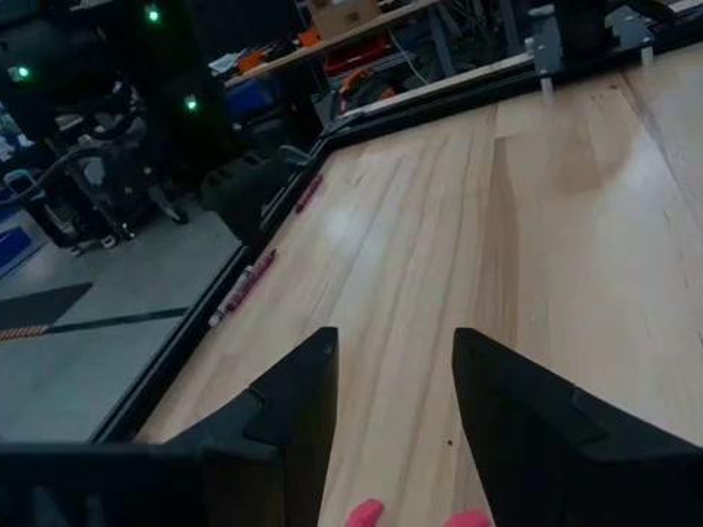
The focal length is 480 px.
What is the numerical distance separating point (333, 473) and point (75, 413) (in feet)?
7.278

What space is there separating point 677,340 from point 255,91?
3292 millimetres

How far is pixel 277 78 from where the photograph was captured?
314.8 cm

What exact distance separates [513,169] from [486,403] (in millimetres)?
406

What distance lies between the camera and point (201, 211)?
3.692 metres

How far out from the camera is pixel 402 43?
3071mm

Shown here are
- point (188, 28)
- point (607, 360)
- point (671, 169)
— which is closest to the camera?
point (607, 360)

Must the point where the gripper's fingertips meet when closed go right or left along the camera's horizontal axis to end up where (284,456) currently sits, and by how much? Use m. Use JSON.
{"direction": "left", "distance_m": 0.020}

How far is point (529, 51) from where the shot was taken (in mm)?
663

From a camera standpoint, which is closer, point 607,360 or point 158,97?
point 607,360

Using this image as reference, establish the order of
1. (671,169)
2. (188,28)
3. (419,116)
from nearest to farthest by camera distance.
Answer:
1. (188,28)
2. (671,169)
3. (419,116)

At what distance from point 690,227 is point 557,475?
0.303 metres

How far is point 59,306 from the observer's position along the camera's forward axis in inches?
127.29

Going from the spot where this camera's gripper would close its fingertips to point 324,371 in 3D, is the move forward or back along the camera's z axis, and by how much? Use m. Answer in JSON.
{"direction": "back", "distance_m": 0.027}

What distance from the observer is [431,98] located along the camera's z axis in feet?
2.240

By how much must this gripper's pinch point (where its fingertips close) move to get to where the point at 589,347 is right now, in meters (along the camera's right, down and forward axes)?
(0.117, 0.026, 0.145)

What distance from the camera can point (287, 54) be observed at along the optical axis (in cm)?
281.6

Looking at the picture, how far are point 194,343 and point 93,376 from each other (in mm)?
2196

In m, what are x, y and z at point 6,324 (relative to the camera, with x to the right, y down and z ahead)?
(-2.442, 0.431, 3.380)

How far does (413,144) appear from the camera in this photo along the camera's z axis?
0.611 metres

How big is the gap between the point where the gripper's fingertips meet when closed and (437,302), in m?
0.234

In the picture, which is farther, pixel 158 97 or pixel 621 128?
pixel 621 128

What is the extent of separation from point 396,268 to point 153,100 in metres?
0.219

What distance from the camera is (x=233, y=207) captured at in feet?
1.035

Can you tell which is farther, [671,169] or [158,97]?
[671,169]

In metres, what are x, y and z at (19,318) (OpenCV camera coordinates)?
(-2.329, 0.386, 3.352)

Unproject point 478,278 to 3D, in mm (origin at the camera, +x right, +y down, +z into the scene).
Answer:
(92, 11, 341)
